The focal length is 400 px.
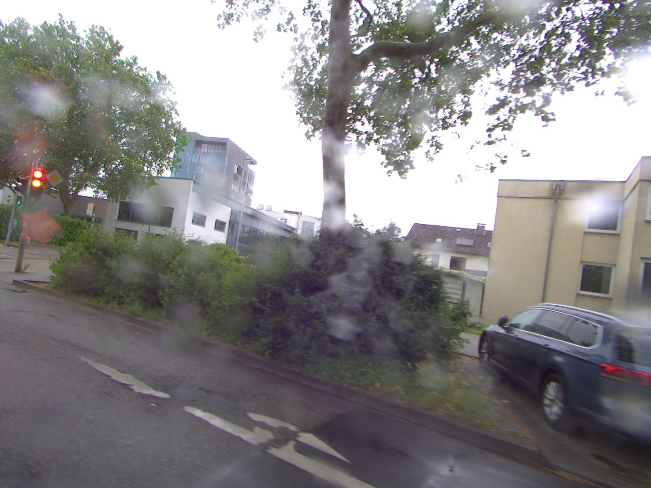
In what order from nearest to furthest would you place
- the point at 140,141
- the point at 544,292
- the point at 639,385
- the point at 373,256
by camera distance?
the point at 639,385 → the point at 373,256 → the point at 544,292 → the point at 140,141

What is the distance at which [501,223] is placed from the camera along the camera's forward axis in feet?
68.4

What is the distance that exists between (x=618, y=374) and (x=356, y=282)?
3.53 m

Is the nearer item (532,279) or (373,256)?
(373,256)

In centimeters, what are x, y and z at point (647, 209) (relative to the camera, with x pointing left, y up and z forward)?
(-1177, 121, 1525)

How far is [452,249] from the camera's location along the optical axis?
53411mm

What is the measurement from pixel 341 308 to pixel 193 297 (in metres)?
3.34

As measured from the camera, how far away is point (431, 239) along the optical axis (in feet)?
185

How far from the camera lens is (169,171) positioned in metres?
43.3

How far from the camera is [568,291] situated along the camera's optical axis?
19144 millimetres

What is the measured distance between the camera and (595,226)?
2129cm

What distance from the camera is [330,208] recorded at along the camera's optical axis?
7.62 metres

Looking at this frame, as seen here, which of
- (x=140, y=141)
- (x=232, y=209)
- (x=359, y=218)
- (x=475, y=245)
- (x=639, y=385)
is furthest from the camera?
(x=232, y=209)

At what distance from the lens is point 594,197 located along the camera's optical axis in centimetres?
1910

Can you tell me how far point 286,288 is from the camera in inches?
267

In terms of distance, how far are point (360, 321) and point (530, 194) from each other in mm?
17579

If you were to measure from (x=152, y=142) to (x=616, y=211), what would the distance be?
41589 millimetres

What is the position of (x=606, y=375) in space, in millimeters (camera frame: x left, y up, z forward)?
(-2901, -1309, 4240)

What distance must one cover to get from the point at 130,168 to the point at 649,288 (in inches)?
1400

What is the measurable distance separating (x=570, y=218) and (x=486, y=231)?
39712mm

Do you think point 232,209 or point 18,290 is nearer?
point 18,290

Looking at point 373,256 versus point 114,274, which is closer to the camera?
point 373,256

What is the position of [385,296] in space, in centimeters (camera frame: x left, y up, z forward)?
(-98, -82, 657)
